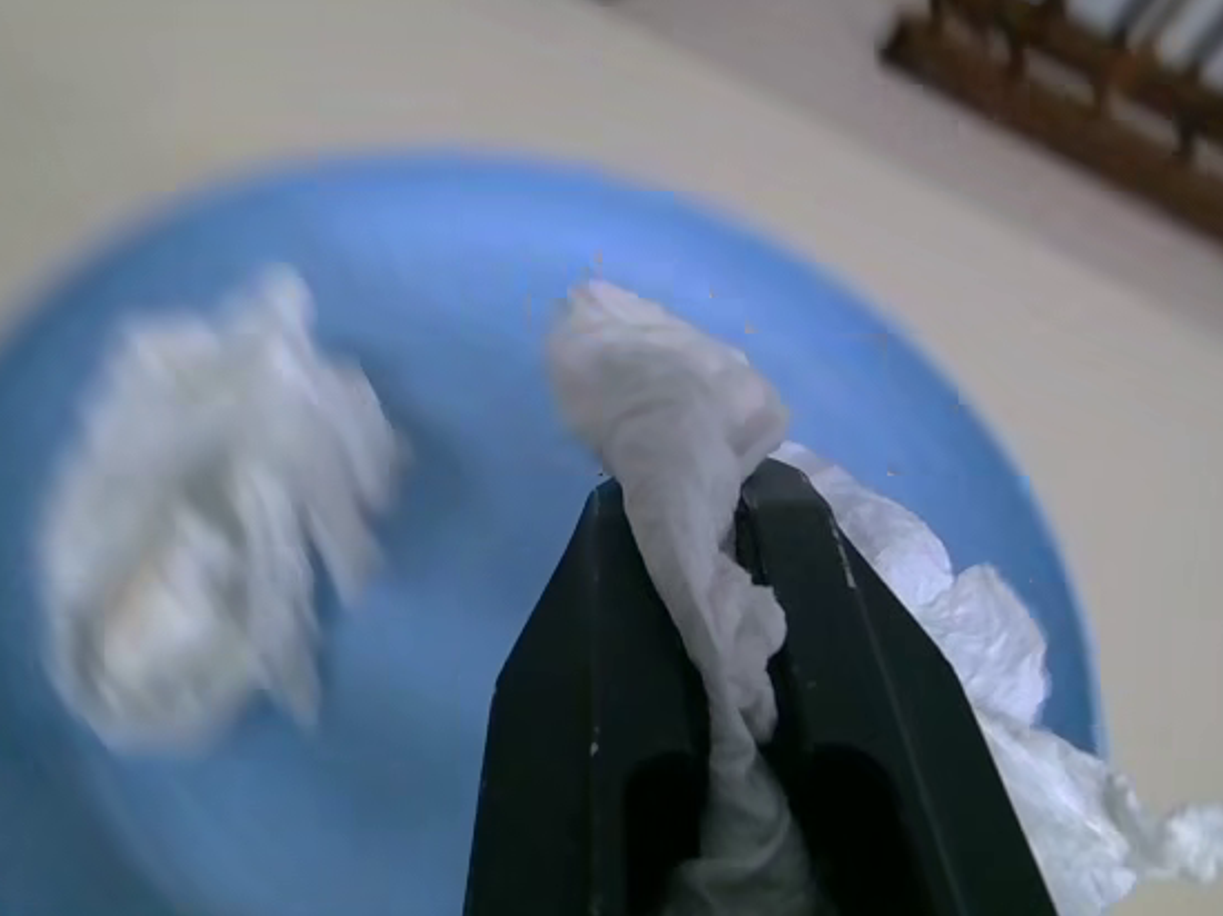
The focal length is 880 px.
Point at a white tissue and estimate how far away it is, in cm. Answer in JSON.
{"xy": [181, 494], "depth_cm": 13.7}
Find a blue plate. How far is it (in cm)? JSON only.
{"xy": [287, 850], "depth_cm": 12.5}
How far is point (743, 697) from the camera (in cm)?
6.2
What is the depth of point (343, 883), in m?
0.125
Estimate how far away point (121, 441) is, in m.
0.141
